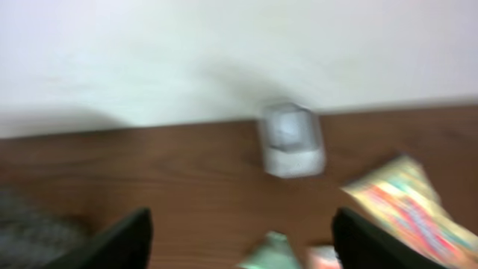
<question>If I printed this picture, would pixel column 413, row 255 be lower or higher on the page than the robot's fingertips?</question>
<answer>Lower.</answer>
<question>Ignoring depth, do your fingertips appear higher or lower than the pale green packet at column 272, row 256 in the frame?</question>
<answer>Higher.</answer>
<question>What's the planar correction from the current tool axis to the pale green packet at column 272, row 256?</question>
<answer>Right: 2.0 in, down: 10.4 in.</answer>
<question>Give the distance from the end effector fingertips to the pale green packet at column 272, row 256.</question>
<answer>Roughly 12.9 in.</answer>
